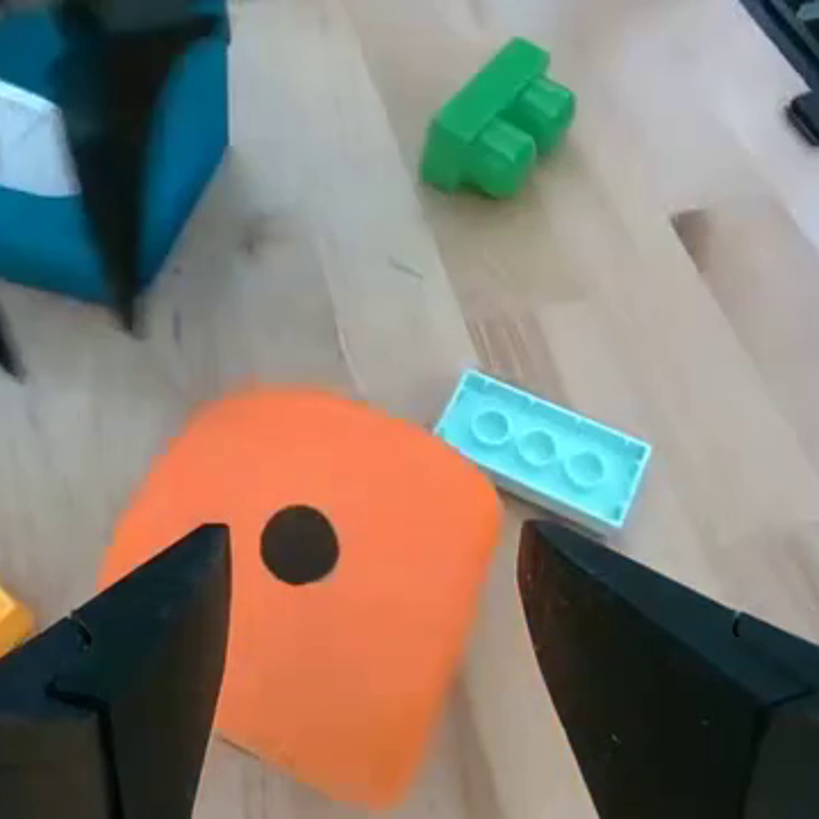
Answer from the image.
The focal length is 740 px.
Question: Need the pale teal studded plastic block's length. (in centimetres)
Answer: roughly 6.4 cm

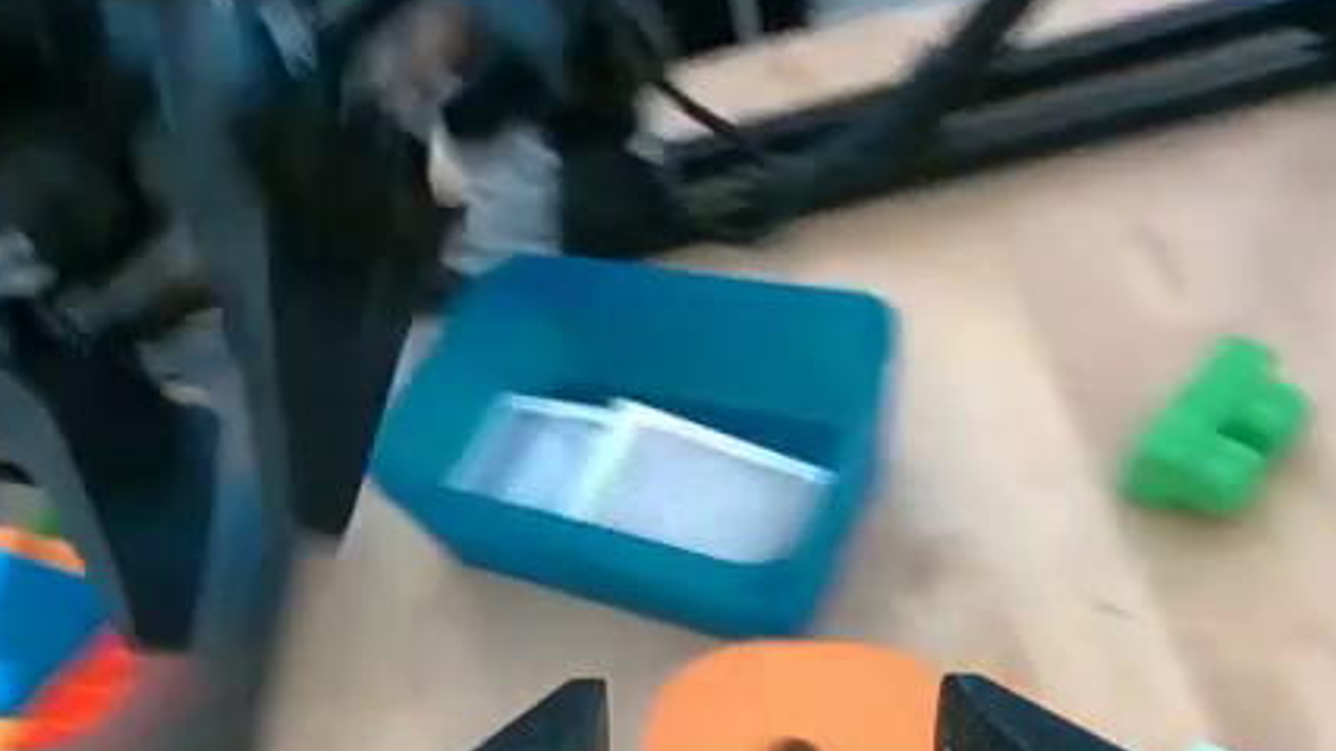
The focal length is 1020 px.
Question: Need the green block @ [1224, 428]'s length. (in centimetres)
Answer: roughly 6.1 cm

